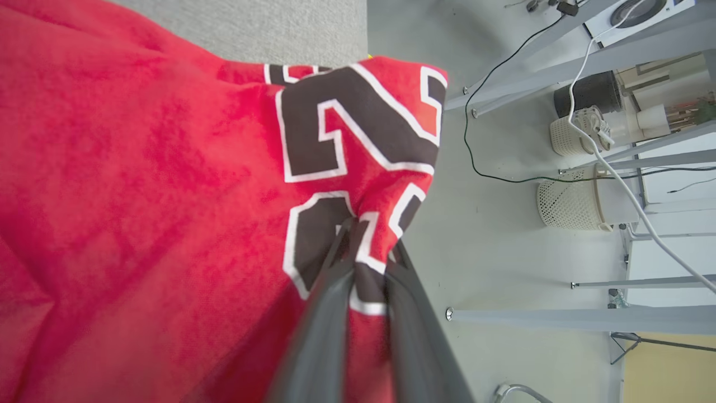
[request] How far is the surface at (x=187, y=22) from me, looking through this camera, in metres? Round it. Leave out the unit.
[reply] 0.14
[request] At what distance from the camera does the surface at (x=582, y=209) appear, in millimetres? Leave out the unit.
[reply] 1242
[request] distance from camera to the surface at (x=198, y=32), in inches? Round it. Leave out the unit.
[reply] 6
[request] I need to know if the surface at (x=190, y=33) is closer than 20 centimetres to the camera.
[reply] yep
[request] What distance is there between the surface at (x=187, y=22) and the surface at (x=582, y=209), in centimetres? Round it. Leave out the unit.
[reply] 159
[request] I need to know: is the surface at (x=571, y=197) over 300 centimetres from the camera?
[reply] nope
